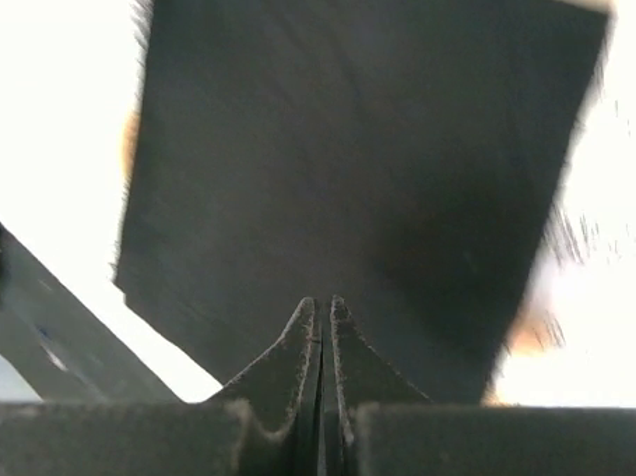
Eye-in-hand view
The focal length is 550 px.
The surface at x=523, y=84 or the surface at x=3, y=92: which one is nearer the camera? surface at x=523, y=84
the surface at x=607, y=419 or the surface at x=161, y=13 nearer to camera surface at x=607, y=419
From where this photo was taken, how far away is the surface at x=181, y=373? In cm, please. 28.5
Does the surface at x=6, y=377 lie beyond 70 centimetres of the camera? Reply YES or NO. NO
Along the viewing direction, how far away is the surface at x=414, y=219? In cm, please. 17.7
If you stretched a string from the surface at x=414, y=219 straight to the surface at x=3, y=92, how long would it be? In cm, please. 25.3
